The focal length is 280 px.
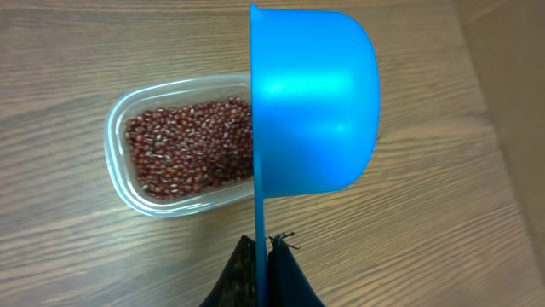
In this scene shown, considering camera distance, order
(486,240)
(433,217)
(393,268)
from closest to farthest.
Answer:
(393,268) → (433,217) → (486,240)

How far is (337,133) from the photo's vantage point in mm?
94

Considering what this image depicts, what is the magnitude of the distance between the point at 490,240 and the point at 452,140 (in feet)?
0.554

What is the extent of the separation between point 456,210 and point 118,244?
46.3 centimetres

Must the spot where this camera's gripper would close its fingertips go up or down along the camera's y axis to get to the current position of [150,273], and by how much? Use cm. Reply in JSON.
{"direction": "down", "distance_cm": 8.9}

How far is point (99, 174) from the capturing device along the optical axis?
0.915 ft

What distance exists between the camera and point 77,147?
0.906 ft

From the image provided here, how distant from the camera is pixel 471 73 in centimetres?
47.6

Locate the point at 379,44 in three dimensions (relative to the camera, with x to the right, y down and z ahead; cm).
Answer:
(16.7, -16.4, 42.0)

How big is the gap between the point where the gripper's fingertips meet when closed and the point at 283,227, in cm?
24.4

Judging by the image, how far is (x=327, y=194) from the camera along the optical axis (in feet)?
1.164

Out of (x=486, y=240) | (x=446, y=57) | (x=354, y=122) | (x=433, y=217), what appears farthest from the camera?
(x=446, y=57)

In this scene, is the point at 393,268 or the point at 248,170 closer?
the point at 248,170

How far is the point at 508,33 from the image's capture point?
42.5cm

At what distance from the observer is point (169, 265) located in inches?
11.32

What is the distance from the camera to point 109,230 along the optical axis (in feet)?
0.903

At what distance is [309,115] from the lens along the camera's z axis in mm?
91

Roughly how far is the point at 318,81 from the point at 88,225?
282 millimetres

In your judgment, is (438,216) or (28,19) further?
(438,216)

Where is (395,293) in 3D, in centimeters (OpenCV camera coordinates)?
(16.8, 19.0, 36.7)

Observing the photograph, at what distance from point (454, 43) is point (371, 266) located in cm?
40.0

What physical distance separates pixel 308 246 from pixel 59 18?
1.228ft

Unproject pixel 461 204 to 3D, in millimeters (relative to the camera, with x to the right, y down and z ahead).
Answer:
(297, 81, 426)

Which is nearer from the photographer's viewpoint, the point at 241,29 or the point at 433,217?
the point at 241,29

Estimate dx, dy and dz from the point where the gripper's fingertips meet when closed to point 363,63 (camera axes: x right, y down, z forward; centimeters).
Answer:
(3.3, -6.6, 0.1)

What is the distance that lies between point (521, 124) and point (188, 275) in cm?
54.0

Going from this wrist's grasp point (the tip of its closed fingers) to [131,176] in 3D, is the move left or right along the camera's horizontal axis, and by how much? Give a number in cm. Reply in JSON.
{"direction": "left", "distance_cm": 11.8}
